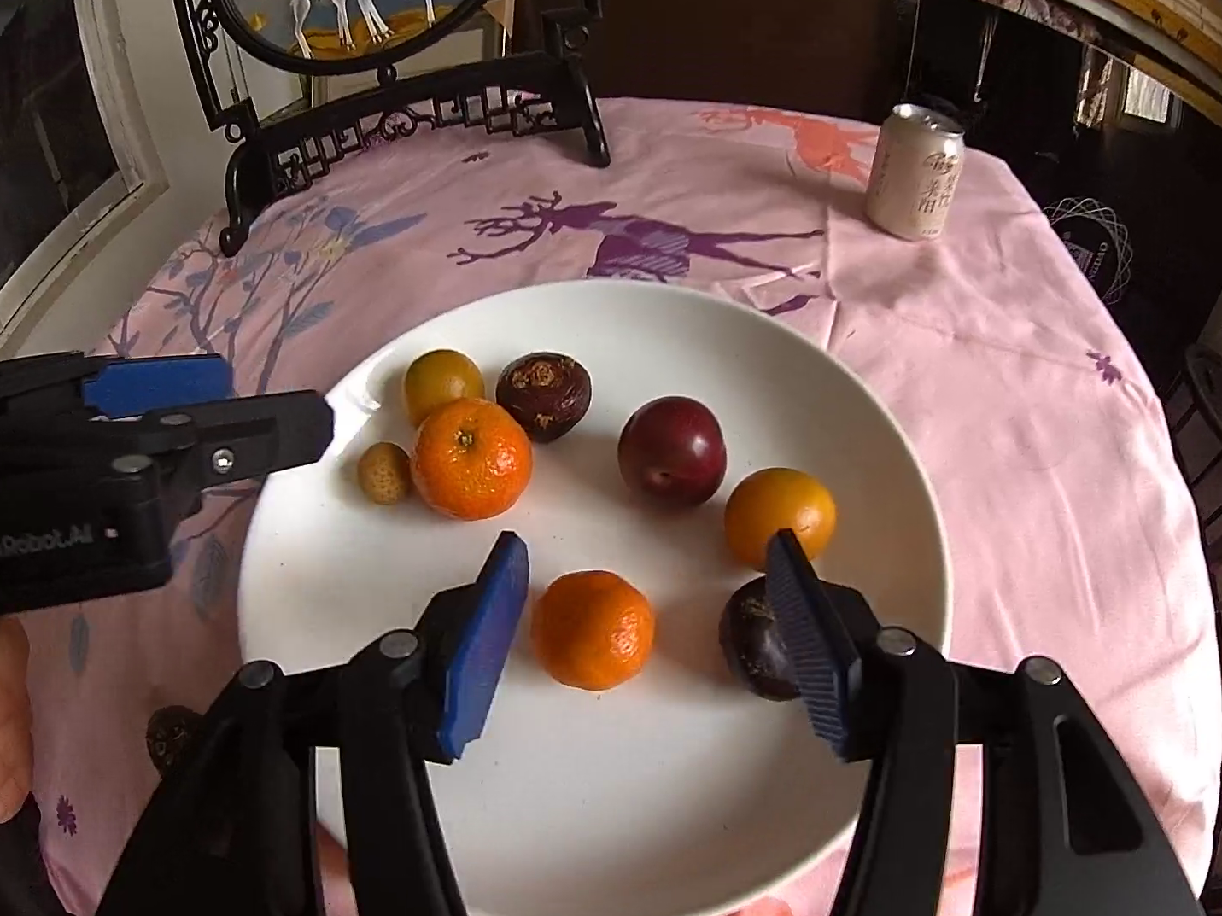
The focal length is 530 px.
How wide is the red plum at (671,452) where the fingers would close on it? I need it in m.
0.038 m.
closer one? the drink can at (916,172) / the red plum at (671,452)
The red plum.
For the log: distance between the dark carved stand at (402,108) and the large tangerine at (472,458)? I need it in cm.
40.7 cm.
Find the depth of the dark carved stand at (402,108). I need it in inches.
15.4 in.
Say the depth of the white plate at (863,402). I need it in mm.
193 mm.
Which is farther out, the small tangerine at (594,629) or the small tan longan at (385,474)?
The small tan longan.
